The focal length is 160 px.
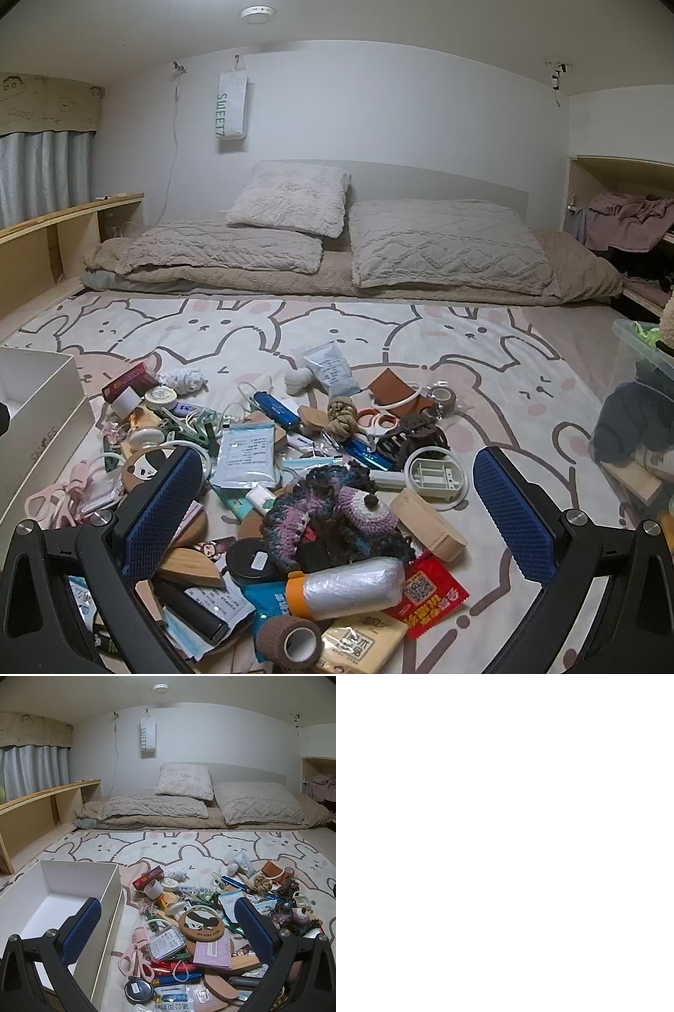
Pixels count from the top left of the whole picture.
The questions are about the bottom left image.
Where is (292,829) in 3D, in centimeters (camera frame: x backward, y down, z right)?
(-81.2, -11.1, 83.0)

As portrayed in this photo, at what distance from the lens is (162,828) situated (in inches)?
35.78

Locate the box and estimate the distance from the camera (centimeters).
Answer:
(79,880), 37.5 centimeters

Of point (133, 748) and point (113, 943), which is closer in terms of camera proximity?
point (113, 943)

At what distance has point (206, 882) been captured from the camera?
18.08 inches

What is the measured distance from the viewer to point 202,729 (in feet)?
3.37

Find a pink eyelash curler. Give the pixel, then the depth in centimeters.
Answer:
[139,946], 24.6 centimeters

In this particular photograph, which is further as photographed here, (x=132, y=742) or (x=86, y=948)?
(x=132, y=742)

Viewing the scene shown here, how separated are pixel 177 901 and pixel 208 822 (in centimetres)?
64.8

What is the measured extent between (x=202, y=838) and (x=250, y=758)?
96.3 centimetres

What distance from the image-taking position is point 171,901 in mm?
377

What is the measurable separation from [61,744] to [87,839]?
3.279 feet

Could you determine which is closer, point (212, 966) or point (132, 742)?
point (212, 966)

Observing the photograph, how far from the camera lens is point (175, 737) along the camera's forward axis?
1.07 m

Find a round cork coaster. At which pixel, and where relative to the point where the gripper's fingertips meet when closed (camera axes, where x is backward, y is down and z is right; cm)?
(200, 924), offset (-15.9, 11.8, 6.7)

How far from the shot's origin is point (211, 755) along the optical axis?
1.12m

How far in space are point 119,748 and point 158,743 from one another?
0.33 meters

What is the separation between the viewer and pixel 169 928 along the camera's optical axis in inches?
11.67

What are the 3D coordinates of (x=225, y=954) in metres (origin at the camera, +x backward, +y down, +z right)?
(-0.211, 0.188, 0.099)

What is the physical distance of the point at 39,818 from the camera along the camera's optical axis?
81.0cm
